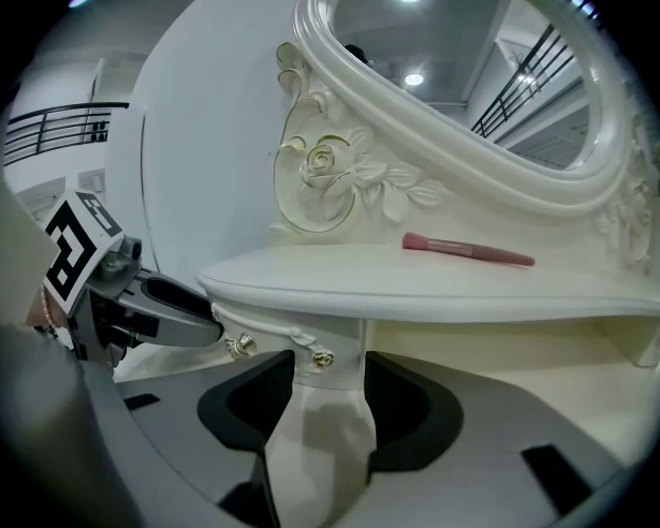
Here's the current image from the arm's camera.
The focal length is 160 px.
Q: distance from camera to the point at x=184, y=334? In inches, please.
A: 4.2 in, roughly.
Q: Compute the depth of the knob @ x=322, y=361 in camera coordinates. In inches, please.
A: Roughly 3.6 in.
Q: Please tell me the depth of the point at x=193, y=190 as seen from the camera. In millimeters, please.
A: Maybe 363 mm.
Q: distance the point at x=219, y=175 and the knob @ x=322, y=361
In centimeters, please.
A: 42.2 cm or so.
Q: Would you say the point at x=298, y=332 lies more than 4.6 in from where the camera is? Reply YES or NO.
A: NO.
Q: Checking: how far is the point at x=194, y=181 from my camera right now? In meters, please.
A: Looks like 0.352 m.
